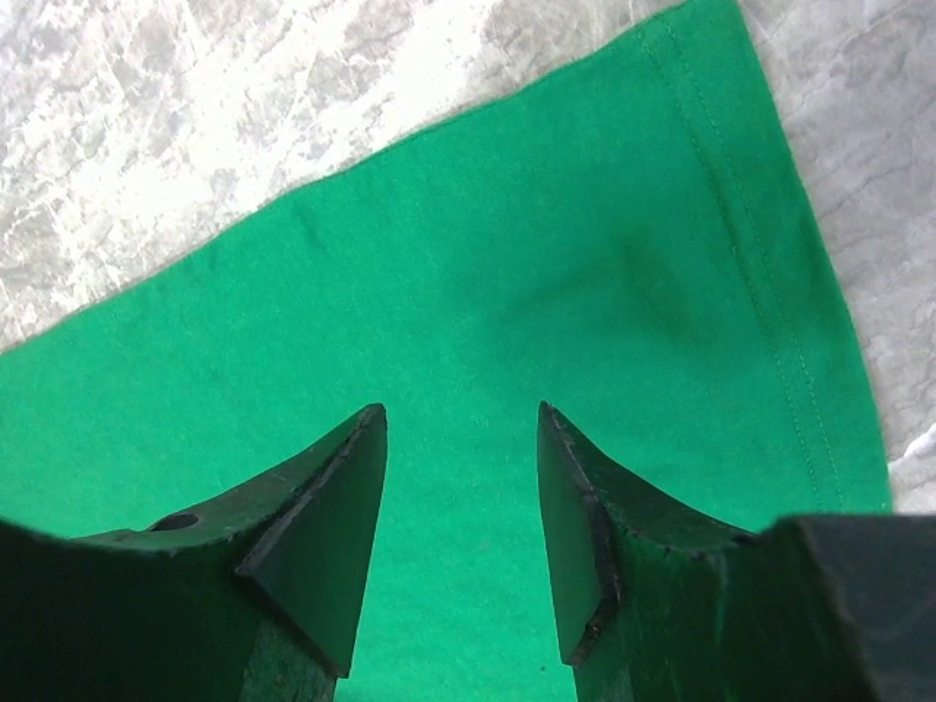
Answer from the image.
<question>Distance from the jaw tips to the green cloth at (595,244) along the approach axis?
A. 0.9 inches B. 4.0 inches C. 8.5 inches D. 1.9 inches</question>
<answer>D</answer>
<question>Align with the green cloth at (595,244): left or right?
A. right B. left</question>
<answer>A</answer>
